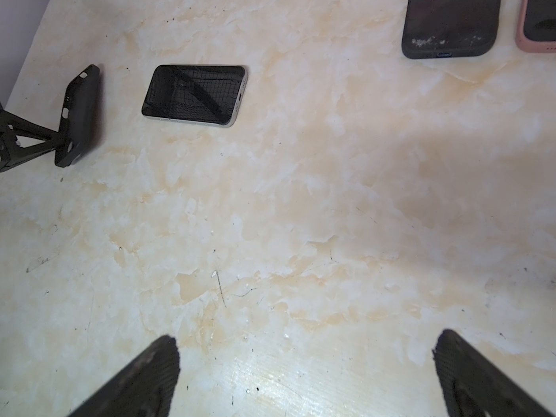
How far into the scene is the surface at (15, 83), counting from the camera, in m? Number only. 0.616
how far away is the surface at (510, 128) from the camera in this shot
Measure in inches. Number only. 7.2
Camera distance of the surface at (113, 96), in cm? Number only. 41.7
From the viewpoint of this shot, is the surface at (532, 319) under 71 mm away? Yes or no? No
